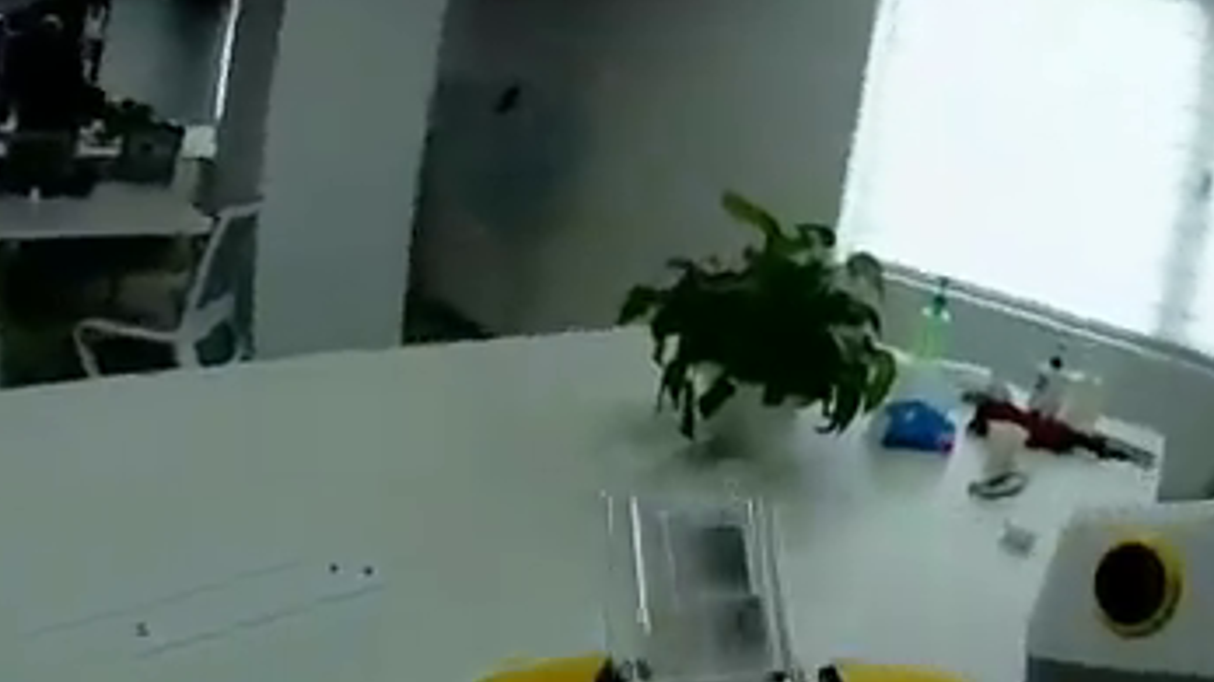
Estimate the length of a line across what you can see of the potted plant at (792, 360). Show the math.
Actual size ≈ 33.0 cm
Edge pixels: (692, 260), (853, 421)
Size in the image = √((853 − 692)² + (421 − 260)²) = 228 px
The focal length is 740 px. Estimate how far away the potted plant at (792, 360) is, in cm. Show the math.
Depth = focal length × actual size ÷ size in the image = 740 × 33.0 ÷ 228 = 107.1 cm
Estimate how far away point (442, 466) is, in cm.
85.4
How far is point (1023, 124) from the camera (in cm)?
221.8
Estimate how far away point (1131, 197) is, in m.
2.033
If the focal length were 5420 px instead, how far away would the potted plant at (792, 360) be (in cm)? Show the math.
Depth = focal length × actual size ÷ size in the image = 5420 × 33.0 ÷ 228 = 784.5 cm
